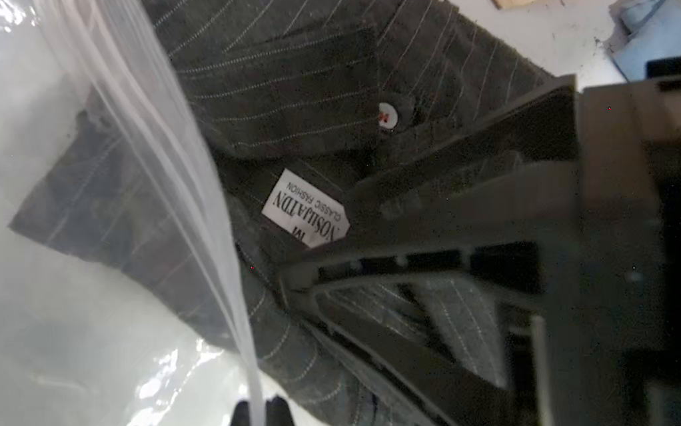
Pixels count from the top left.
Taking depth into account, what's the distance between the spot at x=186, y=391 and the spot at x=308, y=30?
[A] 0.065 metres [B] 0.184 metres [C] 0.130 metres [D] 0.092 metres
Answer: [C] 0.130 metres
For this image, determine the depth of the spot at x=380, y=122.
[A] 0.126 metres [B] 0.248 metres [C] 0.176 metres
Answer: [C] 0.176 metres
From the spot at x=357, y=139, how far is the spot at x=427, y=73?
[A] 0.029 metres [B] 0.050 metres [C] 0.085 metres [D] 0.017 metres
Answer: [B] 0.050 metres
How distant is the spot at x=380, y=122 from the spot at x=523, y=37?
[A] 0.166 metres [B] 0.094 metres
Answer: [A] 0.166 metres
